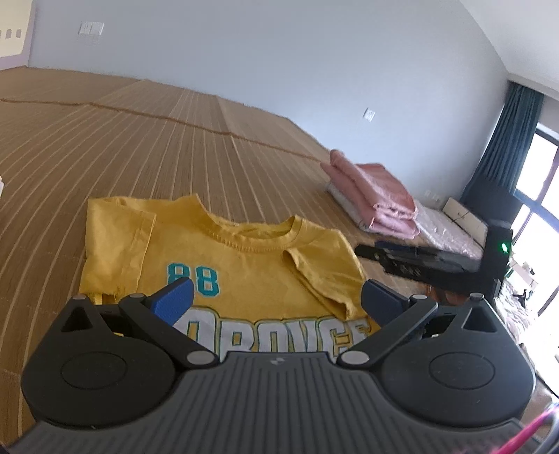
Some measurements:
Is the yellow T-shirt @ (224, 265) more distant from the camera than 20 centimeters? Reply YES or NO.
YES

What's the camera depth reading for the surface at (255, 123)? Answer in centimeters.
103.9 centimeters

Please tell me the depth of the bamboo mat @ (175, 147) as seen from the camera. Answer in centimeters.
49.8 centimeters

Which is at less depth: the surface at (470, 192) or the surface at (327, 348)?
the surface at (327, 348)

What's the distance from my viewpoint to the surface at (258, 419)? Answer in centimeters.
4.1 centimeters

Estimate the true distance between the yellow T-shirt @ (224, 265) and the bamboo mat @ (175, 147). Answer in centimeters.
34.2 centimeters

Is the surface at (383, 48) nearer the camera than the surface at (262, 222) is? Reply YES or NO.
NO

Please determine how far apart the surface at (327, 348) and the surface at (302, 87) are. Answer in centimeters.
171.0 centimeters

